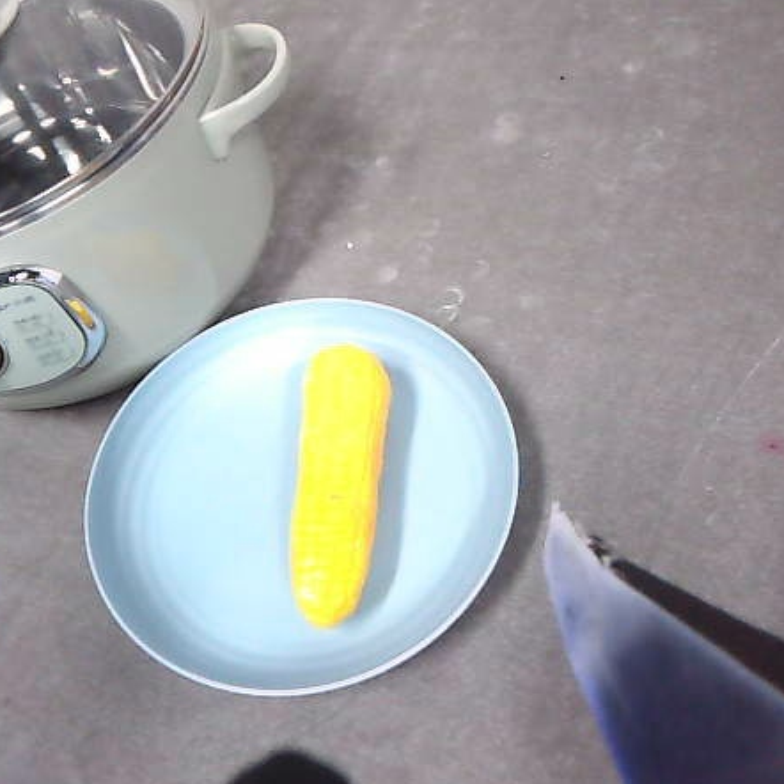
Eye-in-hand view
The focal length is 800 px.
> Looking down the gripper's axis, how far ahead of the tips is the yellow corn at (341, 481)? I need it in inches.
7.3 in.
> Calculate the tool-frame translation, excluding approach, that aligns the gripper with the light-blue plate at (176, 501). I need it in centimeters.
Left by 4.9 cm and down by 11.9 cm.
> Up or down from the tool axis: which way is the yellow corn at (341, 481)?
Down.
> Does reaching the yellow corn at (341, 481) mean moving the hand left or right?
Right.
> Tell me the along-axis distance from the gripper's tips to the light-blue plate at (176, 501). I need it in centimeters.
23.1 cm.
